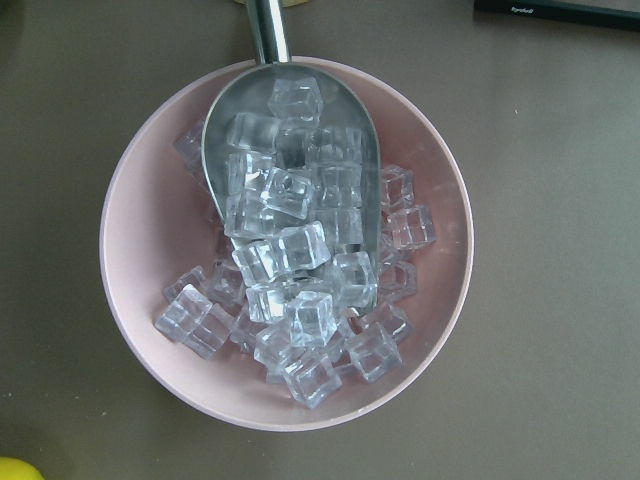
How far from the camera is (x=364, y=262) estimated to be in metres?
0.253

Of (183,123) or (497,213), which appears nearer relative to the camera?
(183,123)

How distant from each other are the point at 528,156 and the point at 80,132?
33.9 centimetres

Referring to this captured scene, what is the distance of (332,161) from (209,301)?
0.370 feet

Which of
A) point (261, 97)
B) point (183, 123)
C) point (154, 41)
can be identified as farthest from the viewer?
point (154, 41)

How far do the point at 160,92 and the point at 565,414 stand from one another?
383 mm

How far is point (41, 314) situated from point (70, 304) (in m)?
0.023

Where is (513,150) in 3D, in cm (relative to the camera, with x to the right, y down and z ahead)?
(14.3, -6.5, 34.3)

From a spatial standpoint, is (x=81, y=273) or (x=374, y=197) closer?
(x=374, y=197)

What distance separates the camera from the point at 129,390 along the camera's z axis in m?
0.342

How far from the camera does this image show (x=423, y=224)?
28.8 cm

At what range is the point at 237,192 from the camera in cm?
25.9

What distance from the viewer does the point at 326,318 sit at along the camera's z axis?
0.251 metres

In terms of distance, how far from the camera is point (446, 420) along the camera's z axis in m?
0.333

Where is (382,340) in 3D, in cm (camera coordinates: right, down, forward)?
(3.5, 5.8, 26.2)

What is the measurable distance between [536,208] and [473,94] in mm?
97

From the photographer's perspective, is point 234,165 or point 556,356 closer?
point 234,165

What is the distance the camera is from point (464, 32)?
13.76 inches

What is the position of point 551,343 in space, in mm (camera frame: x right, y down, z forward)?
(166, 76, 334)

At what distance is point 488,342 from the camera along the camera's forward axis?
33.5 centimetres

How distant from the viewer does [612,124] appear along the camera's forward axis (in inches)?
13.42

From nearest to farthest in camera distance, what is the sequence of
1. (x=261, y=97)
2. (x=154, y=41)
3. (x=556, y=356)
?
1. (x=261, y=97)
2. (x=556, y=356)
3. (x=154, y=41)

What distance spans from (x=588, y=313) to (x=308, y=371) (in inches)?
8.47
